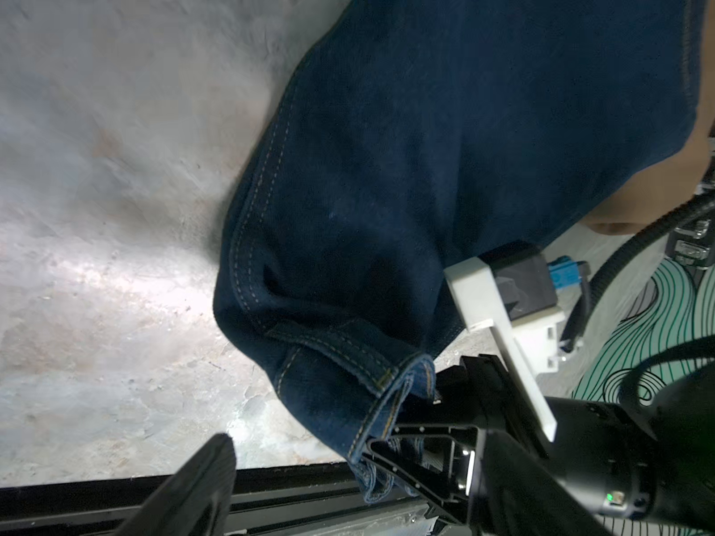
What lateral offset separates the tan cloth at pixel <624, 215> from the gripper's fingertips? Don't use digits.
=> eleven inches right
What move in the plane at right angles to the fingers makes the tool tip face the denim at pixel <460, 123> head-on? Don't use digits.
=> two inches right, three inches up
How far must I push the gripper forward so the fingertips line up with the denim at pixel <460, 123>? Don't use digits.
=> five inches
